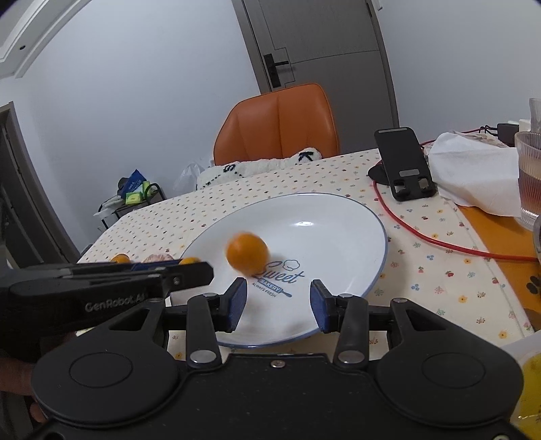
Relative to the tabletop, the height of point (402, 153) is 5 cm.
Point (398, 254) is 0 cm above the tabletop.
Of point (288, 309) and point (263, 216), point (263, 216) is higher.
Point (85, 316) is 12 cm above the tabletop.
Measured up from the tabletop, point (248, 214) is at 3 cm.
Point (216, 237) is 3 cm above the tabletop.
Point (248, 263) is 3 cm above the tabletop.
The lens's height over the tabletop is 17 cm.
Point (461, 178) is 3 cm above the tabletop.
